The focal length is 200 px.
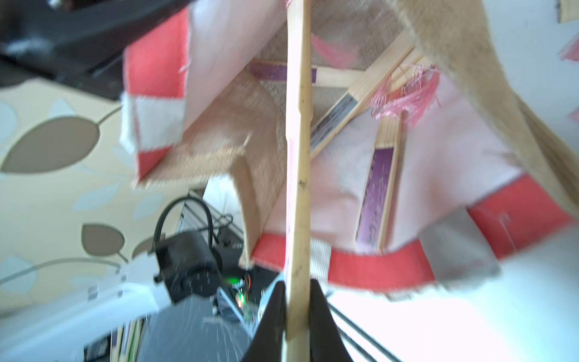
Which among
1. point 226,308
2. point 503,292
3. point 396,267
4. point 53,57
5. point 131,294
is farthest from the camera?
point 226,308

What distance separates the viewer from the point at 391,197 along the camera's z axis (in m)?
0.193

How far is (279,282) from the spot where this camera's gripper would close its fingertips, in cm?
0.8

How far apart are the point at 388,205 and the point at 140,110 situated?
20.5 cm

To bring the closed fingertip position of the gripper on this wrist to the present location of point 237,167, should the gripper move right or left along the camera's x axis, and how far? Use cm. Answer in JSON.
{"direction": "left", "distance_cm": 4.2}

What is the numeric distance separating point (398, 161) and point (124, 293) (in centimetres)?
34.6

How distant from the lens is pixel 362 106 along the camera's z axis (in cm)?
24.6

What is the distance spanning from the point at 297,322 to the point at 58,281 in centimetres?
67.0

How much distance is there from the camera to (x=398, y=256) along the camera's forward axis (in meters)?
0.160

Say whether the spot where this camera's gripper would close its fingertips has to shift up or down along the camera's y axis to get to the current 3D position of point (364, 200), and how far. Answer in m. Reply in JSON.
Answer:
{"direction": "up", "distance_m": 0.029}

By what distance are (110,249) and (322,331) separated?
0.663 metres

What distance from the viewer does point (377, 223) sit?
188 mm

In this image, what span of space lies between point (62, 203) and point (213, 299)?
370mm

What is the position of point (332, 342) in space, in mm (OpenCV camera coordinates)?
(12, 46, 61)

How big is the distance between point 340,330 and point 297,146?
0.895 feet

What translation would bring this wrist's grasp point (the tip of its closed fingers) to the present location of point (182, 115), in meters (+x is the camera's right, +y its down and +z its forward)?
(-0.078, -0.092, 0.048)

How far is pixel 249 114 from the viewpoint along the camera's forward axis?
229 millimetres

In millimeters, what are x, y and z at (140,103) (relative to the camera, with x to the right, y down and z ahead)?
(-92, -42, 123)

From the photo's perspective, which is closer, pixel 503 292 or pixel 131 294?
pixel 503 292

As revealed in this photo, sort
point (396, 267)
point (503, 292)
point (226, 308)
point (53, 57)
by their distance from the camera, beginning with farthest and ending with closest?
point (226, 308) → point (503, 292) → point (396, 267) → point (53, 57)

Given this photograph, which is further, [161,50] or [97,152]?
[97,152]

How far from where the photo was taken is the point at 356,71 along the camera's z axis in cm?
23.6

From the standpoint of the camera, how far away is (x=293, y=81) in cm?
10.2

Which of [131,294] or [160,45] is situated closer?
[160,45]

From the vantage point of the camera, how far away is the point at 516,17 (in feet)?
0.716

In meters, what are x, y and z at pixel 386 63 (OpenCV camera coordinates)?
(0.103, -0.117, 0.222)

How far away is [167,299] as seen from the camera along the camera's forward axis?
0.270 meters
